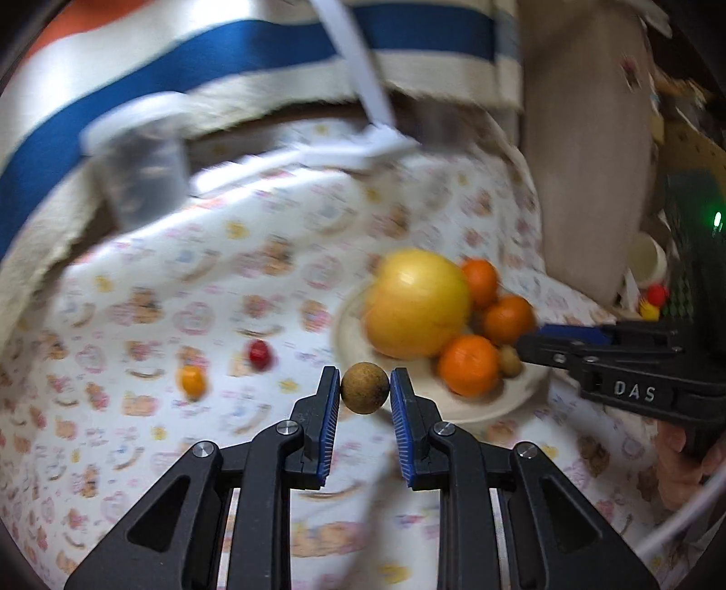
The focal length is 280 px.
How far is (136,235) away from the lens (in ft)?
0.560

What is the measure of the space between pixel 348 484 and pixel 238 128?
0.371 m

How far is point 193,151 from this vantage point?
249 millimetres

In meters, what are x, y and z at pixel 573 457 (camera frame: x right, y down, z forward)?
(0.157, 0.115, 0.137)

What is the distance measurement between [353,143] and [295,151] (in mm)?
64

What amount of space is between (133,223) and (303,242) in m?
0.162

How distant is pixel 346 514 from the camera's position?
136mm

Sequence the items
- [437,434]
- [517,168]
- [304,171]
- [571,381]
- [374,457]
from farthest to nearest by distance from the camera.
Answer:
1. [517,168]
2. [304,171]
3. [571,381]
4. [374,457]
5. [437,434]

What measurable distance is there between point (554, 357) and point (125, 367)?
1.164 ft

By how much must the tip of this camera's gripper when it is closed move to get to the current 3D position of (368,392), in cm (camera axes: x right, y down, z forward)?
(0.3, 0.5, -1.1)

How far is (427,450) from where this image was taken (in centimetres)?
7.1

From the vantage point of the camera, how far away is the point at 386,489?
0.149 metres

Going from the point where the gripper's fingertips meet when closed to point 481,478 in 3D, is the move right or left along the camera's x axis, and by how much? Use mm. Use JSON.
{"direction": "right", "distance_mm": 29}

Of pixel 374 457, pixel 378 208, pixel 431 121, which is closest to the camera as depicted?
pixel 374 457

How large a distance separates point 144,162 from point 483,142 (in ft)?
1.433

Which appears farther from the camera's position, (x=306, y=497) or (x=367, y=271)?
(x=367, y=271)

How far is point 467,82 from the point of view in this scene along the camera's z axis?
0.660ft

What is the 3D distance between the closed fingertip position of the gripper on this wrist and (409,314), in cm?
6.7

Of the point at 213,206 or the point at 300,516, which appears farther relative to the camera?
the point at 213,206

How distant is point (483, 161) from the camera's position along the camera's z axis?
316 millimetres

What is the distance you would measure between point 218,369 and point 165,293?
8.8 centimetres

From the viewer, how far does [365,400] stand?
120mm

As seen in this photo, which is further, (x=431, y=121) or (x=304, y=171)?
(x=431, y=121)

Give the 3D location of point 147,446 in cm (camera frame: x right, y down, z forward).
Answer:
(-18.7, 12.6, 16.5)

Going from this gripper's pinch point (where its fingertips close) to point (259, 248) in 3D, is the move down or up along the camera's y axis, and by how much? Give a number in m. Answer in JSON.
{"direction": "up", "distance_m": 0.082}

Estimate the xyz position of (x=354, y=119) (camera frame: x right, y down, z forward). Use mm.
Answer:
(-9, -248, 320)

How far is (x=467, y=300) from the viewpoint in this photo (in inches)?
7.90
